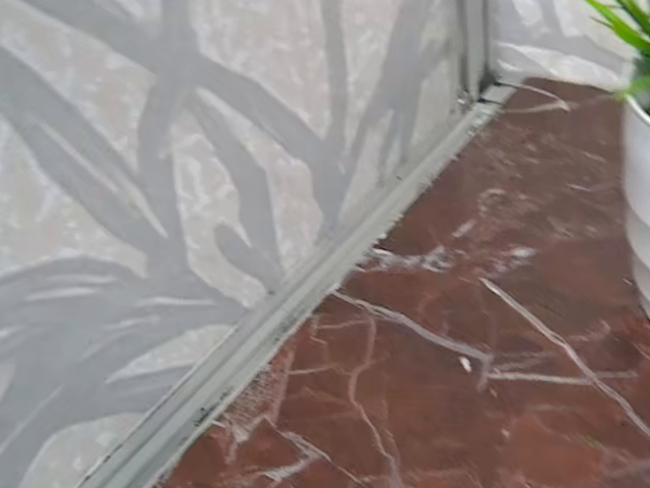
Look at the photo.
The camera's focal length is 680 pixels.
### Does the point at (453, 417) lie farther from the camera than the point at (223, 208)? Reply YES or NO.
NO

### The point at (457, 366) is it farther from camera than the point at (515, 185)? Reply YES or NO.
NO

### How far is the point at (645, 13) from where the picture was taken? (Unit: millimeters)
288

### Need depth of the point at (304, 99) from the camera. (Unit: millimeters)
476

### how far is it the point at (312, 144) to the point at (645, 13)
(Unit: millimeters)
252

